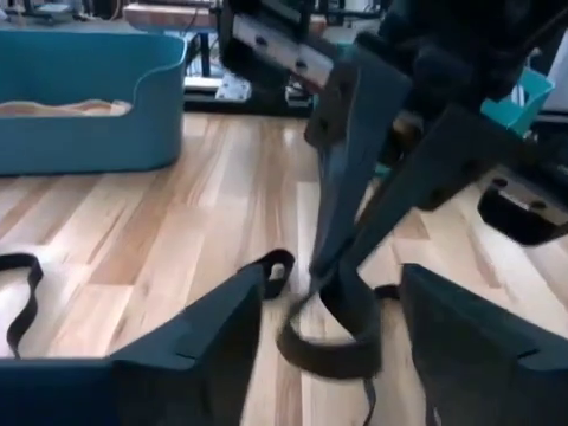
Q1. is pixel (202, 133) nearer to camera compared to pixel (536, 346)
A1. no

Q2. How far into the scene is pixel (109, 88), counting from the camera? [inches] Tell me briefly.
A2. It's roughly 21.3 in from the lens.

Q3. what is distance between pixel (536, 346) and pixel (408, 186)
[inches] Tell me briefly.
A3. Best guess: 3.3 in.

